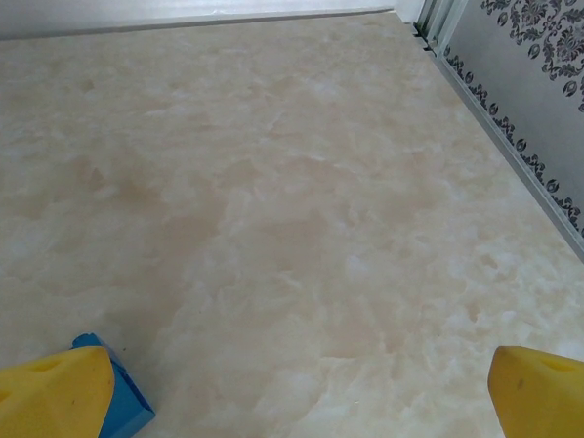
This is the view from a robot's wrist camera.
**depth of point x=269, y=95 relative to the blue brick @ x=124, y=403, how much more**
18.0 cm

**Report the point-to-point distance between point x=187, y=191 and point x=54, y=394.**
24.7 cm

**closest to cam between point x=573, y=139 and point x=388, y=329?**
point x=388, y=329

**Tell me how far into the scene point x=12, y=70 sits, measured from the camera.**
36.7 cm

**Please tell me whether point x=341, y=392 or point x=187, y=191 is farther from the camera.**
point x=187, y=191

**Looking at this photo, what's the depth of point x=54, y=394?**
7.3 cm

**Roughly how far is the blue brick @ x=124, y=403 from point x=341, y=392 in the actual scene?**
12.5 cm

